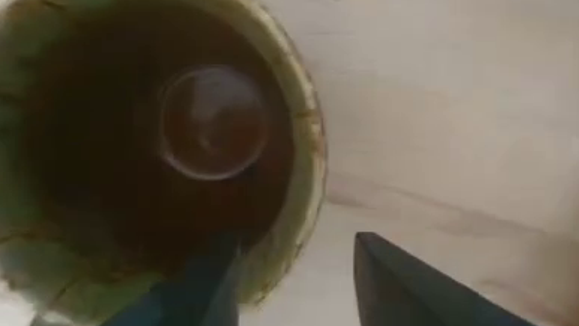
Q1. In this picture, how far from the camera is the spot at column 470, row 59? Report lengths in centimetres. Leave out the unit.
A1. 23

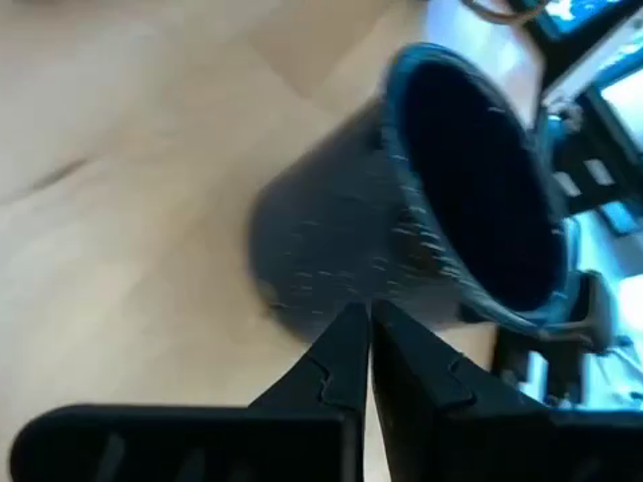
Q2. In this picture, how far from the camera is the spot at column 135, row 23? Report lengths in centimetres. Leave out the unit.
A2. 18

